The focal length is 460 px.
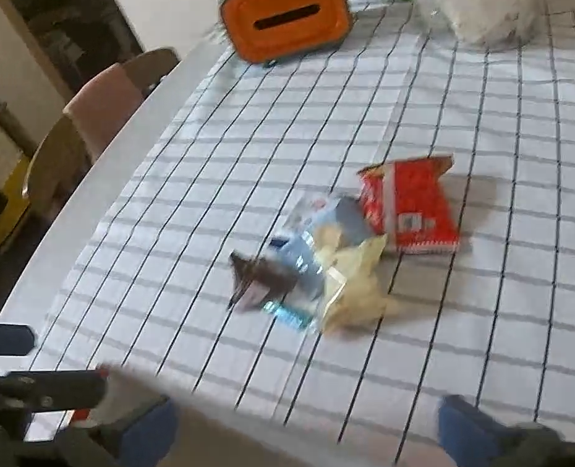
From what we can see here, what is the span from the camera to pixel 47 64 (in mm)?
2078

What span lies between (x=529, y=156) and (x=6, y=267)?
2.035 metres

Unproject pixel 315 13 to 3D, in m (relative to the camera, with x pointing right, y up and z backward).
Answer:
(0.037, 0.333, -0.640)

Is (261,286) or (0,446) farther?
(261,286)

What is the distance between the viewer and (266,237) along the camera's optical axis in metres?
0.479

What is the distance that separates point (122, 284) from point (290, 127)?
0.940 ft

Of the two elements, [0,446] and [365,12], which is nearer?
[0,446]

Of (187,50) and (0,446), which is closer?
(0,446)

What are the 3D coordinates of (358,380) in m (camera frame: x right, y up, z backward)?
(0.056, -0.116, -0.350)

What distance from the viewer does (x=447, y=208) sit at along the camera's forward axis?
0.405 metres

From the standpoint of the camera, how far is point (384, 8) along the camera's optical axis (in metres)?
0.744

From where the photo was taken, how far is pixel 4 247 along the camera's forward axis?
1.794m

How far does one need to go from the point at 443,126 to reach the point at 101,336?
45.3 centimetres

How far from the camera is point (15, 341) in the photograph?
23.5cm

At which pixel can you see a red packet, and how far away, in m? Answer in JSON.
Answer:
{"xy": [412, 207], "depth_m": 0.409}

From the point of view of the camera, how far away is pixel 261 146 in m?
0.582

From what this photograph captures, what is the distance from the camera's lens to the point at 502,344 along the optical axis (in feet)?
1.072

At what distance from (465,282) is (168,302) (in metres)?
0.294
